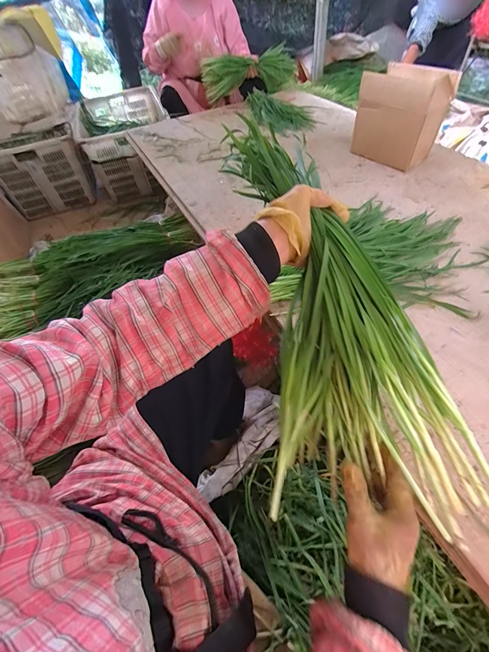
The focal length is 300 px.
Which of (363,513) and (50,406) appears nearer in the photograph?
(50,406)

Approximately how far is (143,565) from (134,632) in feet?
0.43

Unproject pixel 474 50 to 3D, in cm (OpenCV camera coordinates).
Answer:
(143.1, -172.0, 187.9)

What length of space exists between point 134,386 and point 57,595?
16.9 cm

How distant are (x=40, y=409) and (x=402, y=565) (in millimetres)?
344

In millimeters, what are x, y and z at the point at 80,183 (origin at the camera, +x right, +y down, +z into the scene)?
(-869, -757, 1600)

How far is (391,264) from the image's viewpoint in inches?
26.08

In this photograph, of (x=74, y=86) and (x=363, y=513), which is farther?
(x=74, y=86)

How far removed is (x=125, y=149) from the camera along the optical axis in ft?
4.88

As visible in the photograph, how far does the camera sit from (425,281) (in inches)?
25.38

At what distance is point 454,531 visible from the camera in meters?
0.25

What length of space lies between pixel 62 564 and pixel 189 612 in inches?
5.94

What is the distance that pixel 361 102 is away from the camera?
94.4 centimetres

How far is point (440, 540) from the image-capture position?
15.46 inches

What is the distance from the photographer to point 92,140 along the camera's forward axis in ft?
4.67

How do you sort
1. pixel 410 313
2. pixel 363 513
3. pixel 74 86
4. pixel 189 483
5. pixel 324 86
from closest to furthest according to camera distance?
pixel 363 513 < pixel 189 483 < pixel 410 313 < pixel 74 86 < pixel 324 86

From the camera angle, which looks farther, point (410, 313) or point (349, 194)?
point (349, 194)

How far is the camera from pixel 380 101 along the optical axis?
917mm

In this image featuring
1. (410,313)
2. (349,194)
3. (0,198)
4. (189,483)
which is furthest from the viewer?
(0,198)

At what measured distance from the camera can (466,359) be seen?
20.76 inches

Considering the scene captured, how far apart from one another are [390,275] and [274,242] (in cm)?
43.4

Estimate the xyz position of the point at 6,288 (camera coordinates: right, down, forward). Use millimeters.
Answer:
(-786, -125, 993)

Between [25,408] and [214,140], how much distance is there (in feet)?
4.15
